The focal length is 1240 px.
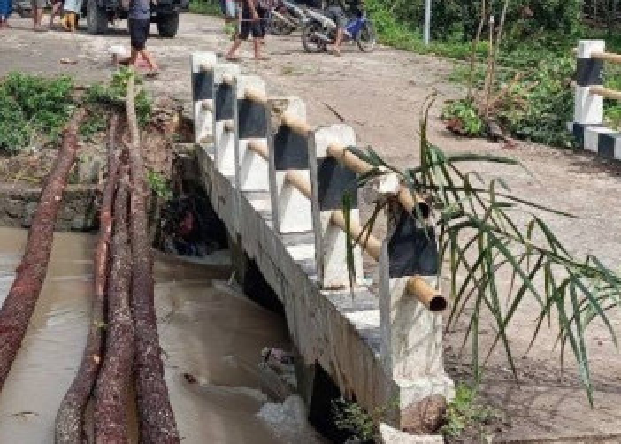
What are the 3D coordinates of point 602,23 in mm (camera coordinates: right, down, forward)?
(8590, -5833, 36028)

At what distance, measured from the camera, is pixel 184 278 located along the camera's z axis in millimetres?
10915

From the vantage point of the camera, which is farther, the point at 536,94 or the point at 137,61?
the point at 137,61

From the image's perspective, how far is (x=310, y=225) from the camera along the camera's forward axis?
773 cm

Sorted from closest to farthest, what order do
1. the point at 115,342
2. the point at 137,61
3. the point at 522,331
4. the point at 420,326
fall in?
the point at 420,326 < the point at 522,331 < the point at 115,342 < the point at 137,61

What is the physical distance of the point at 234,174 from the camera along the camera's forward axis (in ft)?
32.0

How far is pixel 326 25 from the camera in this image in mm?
19796

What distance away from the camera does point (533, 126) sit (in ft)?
40.6

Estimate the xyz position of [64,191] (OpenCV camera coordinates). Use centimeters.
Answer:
(-238, -29, 1220)

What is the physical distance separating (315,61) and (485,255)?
568 inches

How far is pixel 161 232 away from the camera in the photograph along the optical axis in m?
12.3

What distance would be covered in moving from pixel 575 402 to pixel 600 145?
708 cm

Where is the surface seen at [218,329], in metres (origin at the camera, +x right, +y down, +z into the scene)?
(-0.68, 0.80, 9.27)

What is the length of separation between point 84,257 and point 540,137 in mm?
4528

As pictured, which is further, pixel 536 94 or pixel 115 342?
pixel 536 94

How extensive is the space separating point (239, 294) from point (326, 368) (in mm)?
3845

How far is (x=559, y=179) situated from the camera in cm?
1007

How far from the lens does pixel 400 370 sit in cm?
469

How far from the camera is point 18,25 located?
2333 centimetres

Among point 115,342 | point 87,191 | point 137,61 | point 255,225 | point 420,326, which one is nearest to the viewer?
point 420,326

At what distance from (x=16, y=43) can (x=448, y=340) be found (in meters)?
15.2

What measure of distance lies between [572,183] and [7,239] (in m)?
5.39

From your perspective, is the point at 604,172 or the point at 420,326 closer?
the point at 420,326
